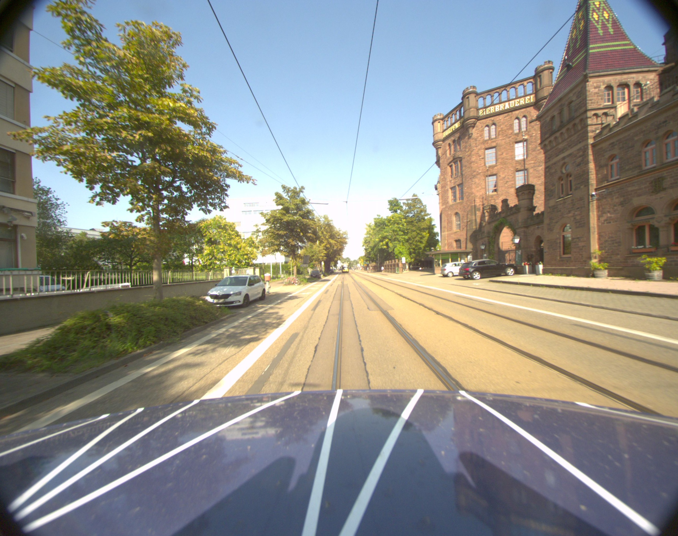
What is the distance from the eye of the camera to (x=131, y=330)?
520 cm

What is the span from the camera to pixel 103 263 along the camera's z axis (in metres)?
28.5

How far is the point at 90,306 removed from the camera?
28.1ft

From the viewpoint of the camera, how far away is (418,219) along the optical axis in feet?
210

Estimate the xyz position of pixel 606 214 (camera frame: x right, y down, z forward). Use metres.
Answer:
(14.93, -3.15, 13.38)

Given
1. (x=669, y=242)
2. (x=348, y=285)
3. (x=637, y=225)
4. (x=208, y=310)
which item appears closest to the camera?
(x=208, y=310)

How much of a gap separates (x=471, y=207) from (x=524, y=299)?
23.5 metres

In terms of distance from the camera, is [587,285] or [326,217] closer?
[587,285]

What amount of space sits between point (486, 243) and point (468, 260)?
4.16 metres

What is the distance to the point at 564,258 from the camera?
1603 cm

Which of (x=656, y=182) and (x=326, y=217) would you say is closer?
(x=656, y=182)

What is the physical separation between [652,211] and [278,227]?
2522cm

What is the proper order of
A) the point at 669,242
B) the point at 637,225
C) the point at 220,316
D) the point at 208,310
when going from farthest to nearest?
the point at 637,225 → the point at 669,242 → the point at 220,316 → the point at 208,310

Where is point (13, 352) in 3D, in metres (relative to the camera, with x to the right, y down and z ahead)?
(-7.40, 1.86, 5.40)

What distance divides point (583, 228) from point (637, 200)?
104 inches

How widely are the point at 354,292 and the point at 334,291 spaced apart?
177 cm

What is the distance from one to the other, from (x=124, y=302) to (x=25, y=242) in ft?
33.8

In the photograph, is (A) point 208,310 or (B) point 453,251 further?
(B) point 453,251

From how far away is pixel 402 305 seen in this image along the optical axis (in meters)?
9.98

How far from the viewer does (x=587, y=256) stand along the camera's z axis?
14223 mm

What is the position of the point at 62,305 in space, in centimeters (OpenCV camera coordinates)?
(-897, 113, 770)

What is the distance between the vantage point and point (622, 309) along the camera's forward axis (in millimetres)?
7684

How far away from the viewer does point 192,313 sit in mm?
7008
